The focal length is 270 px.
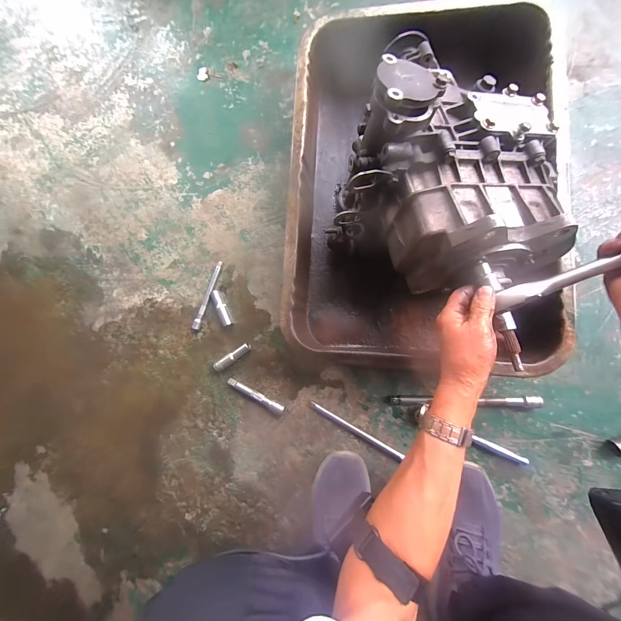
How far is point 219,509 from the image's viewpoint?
54.0 centimetres

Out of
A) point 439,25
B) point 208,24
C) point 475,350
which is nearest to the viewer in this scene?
point 475,350

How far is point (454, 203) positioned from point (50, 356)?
88.1 centimetres

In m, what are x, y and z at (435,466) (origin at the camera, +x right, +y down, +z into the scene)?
(0.125, 0.155, 0.272)

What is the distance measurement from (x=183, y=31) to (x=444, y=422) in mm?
990

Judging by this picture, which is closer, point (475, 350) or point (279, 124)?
point (475, 350)

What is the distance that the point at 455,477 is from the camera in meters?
0.274

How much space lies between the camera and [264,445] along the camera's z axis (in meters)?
0.536

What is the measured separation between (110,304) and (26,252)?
0.861ft

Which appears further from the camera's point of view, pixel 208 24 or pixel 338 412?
pixel 208 24

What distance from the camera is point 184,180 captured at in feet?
2.051

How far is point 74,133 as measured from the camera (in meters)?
0.677

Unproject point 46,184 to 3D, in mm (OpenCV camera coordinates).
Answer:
(-644, -309, 676)

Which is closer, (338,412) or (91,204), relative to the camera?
(338,412)

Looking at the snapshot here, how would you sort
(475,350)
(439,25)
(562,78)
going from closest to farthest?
(475,350)
(562,78)
(439,25)

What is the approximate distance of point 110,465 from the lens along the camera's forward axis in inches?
26.30

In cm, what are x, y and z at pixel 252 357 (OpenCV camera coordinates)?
(-11.9, 9.5, 56.4)

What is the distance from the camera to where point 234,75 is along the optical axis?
2.051 ft

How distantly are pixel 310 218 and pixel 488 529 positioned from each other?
0.605m

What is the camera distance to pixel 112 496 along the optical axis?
2.166ft

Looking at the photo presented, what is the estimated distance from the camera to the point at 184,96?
640 mm

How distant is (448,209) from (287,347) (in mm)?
370

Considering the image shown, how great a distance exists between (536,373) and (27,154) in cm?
118.0
